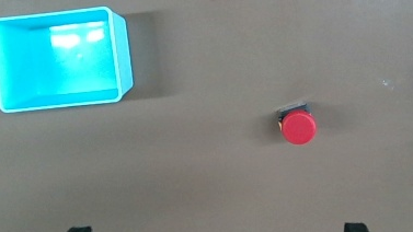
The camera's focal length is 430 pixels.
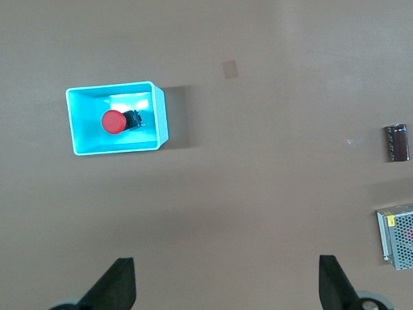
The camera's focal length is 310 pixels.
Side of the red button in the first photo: right.
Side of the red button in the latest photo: left.
